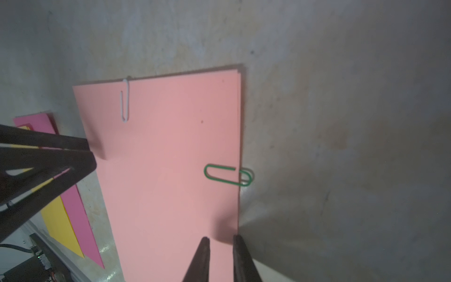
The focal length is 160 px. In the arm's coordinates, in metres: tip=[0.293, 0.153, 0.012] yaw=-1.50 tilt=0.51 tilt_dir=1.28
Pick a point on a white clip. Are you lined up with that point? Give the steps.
White clip: at (125, 100)
Spot straight below the gripper: (224, 239)
Gap right in the picture ≈ -0.072 m
Gap up in the picture ≈ 0.075 m
Picture right, in the arm's axes = (cos(yaw), sin(yaw)) = (cos(-1.50), sin(-1.50)) = (0.071, -0.997)
Picture up, in the arm's axes = (-sin(yaw), cos(yaw)) = (0.997, 0.071)
Move = gap right × picture right + gap up × picture up = -0.072 × (0.071, -0.997) + 0.075 × (0.997, 0.071) = (0.070, 0.077) m
Target = tip + move = (0.293, 0.153) + (0.070, 0.077) = (0.363, 0.230) m
Length of the move = √(0.070² + 0.077²) = 0.104 m
Lined up (within 0.02 m)? 0.104 ≥ 0.02, so no
